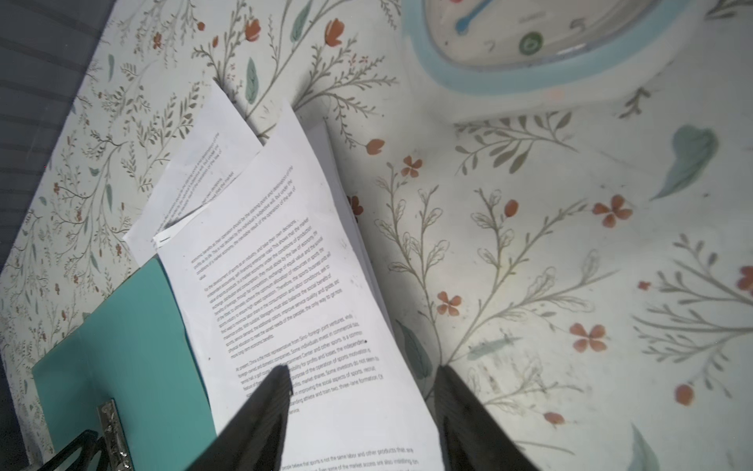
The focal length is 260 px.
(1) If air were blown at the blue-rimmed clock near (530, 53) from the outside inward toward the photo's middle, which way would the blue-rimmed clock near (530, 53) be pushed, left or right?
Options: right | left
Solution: left
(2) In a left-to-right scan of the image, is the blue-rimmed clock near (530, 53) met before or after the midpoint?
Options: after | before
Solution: after
